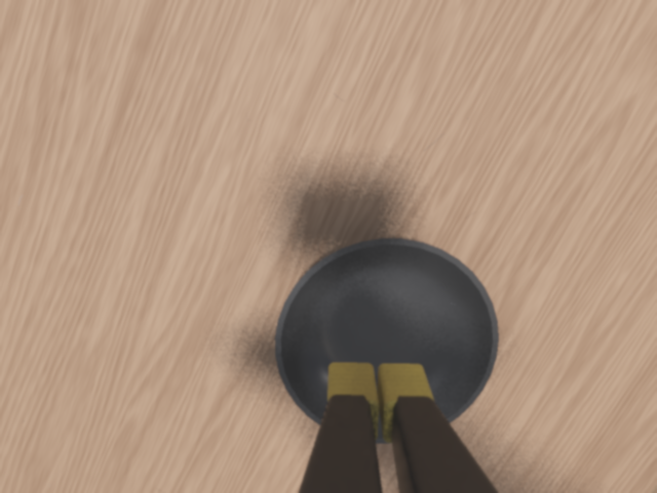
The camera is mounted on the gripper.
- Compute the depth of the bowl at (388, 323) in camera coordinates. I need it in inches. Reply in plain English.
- The depth is 9.3 in.
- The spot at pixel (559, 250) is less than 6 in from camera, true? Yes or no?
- No
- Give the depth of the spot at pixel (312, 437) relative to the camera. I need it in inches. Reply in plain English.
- Approximately 10.2 in.
